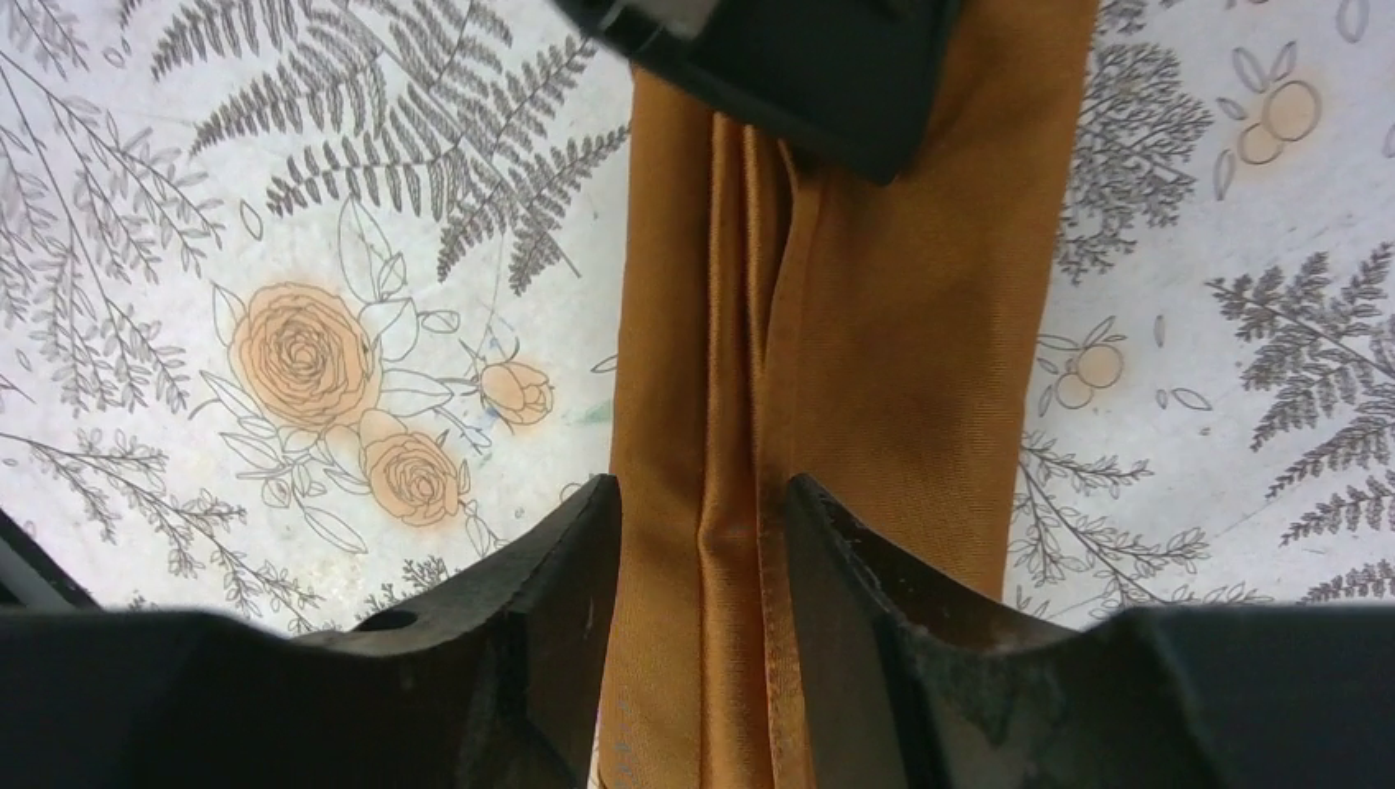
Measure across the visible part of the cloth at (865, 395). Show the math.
True size ≈ 9.1 cm
Edges: (618, 380), (1020, 405)
Size in the image = √((1020 − 618)² + (405 − 380)²) = 403 px
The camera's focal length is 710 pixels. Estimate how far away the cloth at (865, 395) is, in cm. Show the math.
Depth = focal length × true size / size in the image = 710 × 9.1 / 403 = 16.0 cm
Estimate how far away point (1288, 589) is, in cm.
16.8
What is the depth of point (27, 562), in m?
0.215
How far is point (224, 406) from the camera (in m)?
0.190
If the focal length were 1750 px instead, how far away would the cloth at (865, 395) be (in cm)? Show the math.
Depth = focal length × true size / size in the image = 1750 × 9.1 / 403 = 39.5 cm
